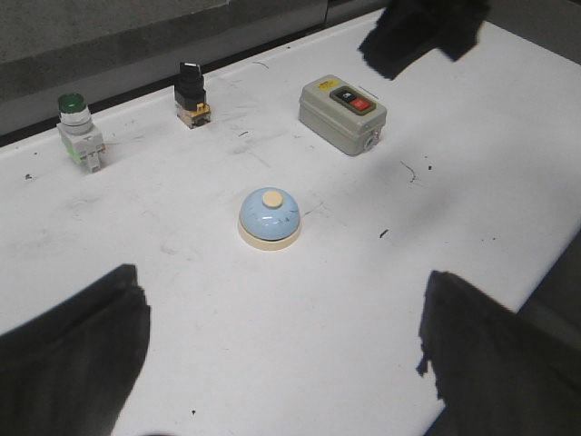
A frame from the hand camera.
1. Looking at this photo, would you say the spot at [42, 159] is nearer to the camera than the spot at [538, 151]?
Yes
2. Looking at this photo, would you say the spot at [23, 44] is nearer to the camera than the spot at [505, 26]?
Yes
3. Looking at this photo, would you say the spot at [408, 267] is nearer to the camera than the spot at [289, 131]?
Yes
4. Depth to the spot at [12, 40], please. In mm, please.
Maybe 454 millimeters.
